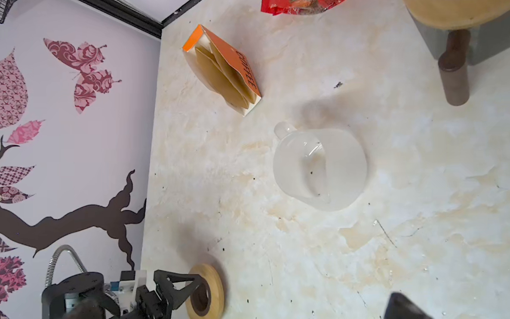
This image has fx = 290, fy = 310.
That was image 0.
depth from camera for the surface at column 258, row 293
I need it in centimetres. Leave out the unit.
46.9

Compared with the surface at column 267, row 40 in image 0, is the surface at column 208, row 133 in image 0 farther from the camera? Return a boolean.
True

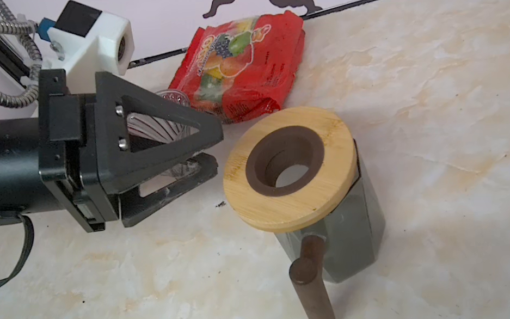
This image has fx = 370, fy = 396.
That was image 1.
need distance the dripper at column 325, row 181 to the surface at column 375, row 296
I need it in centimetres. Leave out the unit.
11.5

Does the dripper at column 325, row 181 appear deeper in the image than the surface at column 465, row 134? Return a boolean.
False

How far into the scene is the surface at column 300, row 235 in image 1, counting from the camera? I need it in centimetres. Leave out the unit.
26.1

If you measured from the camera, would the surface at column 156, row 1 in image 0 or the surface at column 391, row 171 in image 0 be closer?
surface at column 391, row 171 in image 0

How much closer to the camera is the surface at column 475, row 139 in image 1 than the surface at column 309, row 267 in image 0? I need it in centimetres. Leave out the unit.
7.6

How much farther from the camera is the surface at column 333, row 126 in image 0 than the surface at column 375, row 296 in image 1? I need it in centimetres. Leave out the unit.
12.3

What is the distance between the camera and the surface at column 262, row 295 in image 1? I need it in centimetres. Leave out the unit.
33.1

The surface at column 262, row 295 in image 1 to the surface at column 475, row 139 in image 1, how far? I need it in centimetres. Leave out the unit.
23.4

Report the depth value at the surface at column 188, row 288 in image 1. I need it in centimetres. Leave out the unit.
36.8

